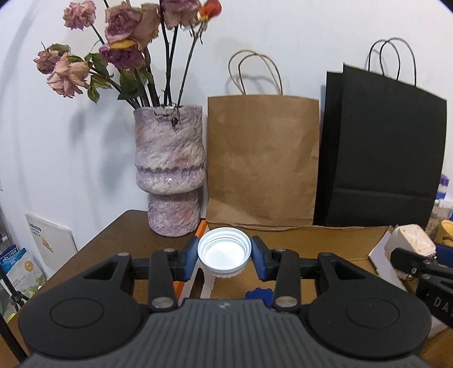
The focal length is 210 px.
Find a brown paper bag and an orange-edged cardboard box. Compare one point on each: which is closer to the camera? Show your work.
Brown paper bag: pixel (263, 158), depth ≈ 36.4 cm
Orange-edged cardboard box: pixel (326, 241), depth ≈ 31.4 cm
Comparison: 31.4 < 36.4
Closer to the camera: orange-edged cardboard box
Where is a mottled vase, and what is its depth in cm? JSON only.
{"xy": [170, 173], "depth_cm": 34.4}
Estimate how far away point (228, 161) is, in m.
0.389
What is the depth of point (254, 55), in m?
0.359
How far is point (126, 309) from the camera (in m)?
0.051
